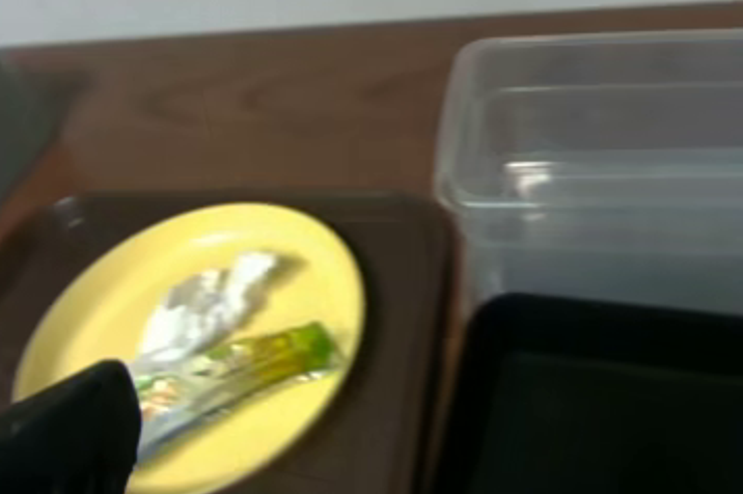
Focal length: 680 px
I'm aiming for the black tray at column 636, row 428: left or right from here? right
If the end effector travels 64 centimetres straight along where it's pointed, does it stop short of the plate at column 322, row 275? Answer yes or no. no
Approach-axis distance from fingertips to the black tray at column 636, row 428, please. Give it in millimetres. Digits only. 169
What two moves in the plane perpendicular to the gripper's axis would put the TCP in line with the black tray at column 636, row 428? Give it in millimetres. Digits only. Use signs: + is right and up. 82, -169
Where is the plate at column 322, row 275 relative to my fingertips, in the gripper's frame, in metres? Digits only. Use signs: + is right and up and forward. -0.083, -0.147, 0.267
